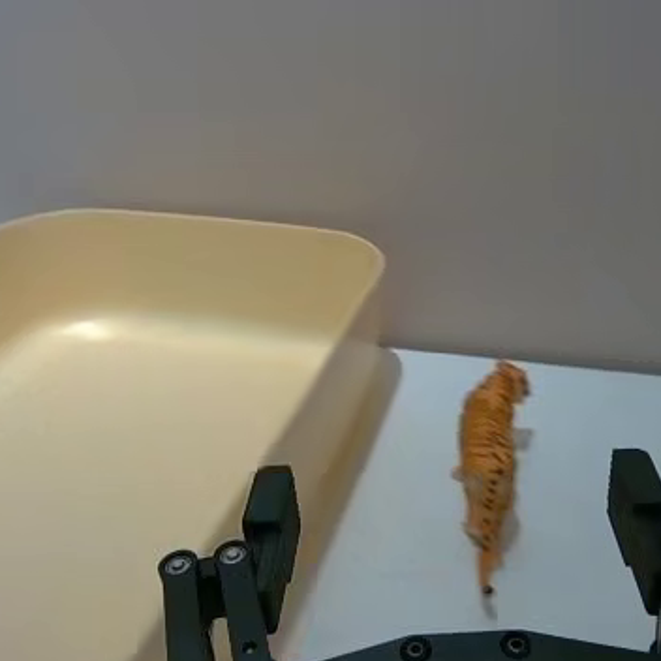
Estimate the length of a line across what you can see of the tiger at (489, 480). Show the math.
Real span: about 2.5 cm
Edges: (455, 476), (513, 484)
Apparent span = sqrt((513 - 455)^2 + (484 - 476)^2) = 59 px
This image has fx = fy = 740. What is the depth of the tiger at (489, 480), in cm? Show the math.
Distance from the camera = focal length * real span / apparent span = 740 * 2.5 / 59 = 31.4 cm
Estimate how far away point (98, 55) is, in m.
0.427
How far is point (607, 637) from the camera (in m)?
0.297
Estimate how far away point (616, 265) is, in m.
0.442
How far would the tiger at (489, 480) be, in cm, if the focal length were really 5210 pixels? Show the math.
Distance from the camera = focal length * real span / apparent span = 5210 * 2.5 / 59 = 220.8 cm
